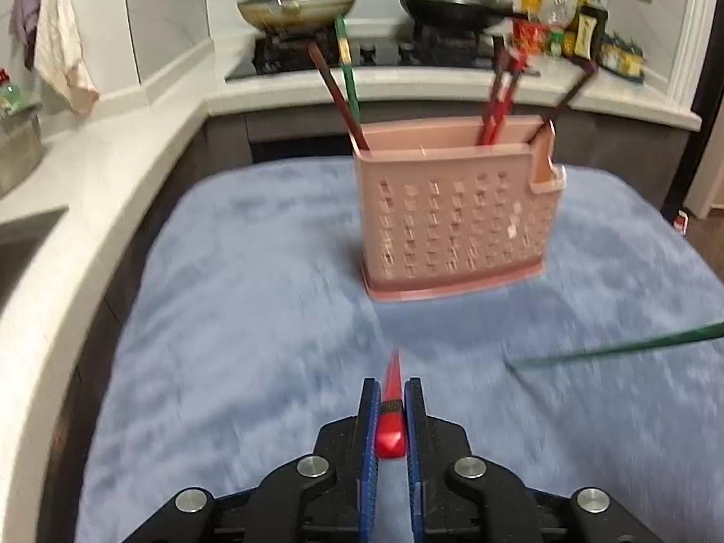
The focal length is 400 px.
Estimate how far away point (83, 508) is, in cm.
20.7
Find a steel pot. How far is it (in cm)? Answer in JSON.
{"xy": [460, 6], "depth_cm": 80.7}
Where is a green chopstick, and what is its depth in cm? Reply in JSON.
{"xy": [352, 97], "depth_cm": 29.7}
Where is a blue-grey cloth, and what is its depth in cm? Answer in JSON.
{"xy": [252, 336], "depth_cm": 33.5}
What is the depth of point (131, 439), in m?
0.255
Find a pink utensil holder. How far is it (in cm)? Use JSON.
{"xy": [457, 217], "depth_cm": 31.9}
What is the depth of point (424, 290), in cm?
37.2
